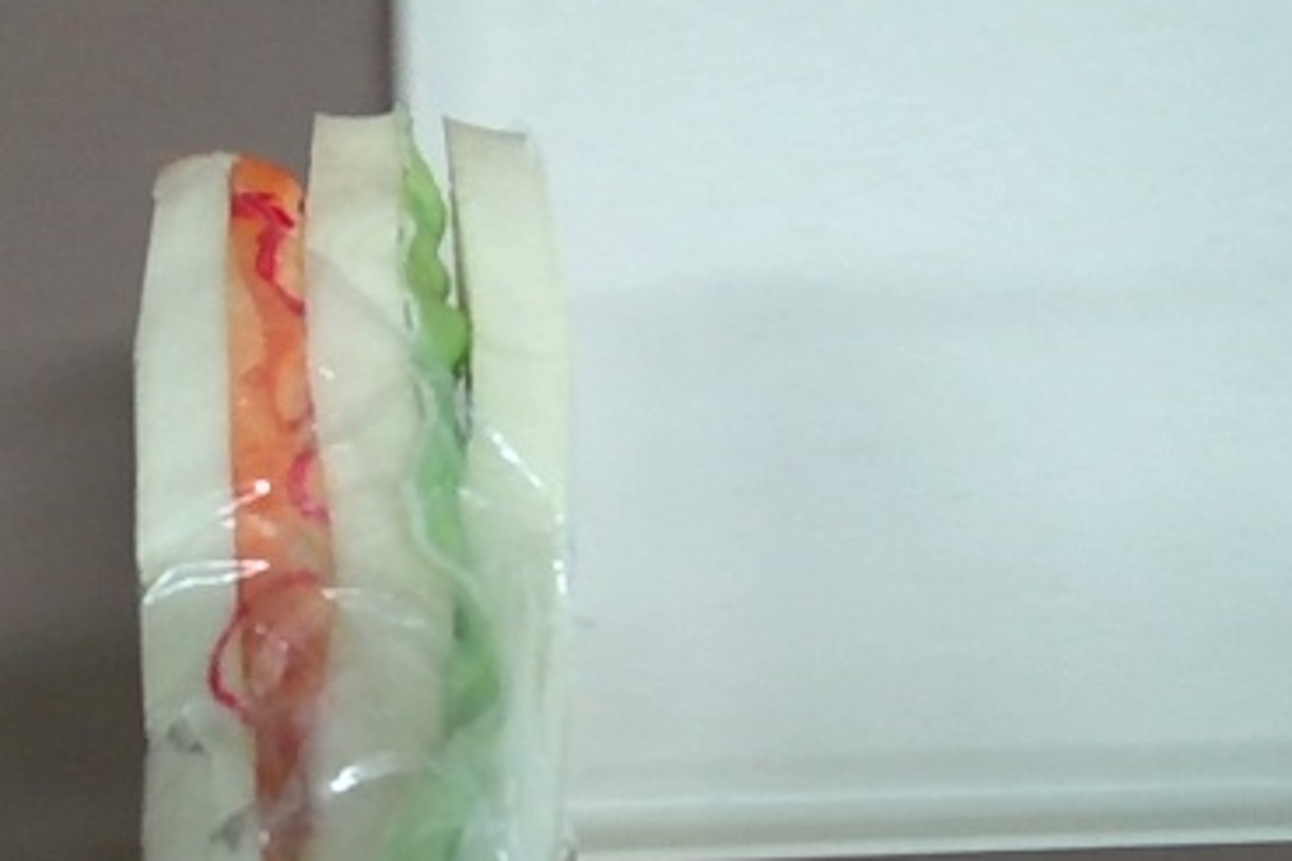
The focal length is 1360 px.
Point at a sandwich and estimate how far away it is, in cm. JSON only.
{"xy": [355, 666], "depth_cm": 12.7}
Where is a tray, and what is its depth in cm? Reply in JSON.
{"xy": [1041, 215], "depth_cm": 29.0}
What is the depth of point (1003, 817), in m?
0.297
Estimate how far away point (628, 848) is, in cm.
29.2
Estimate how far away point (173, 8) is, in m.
0.281
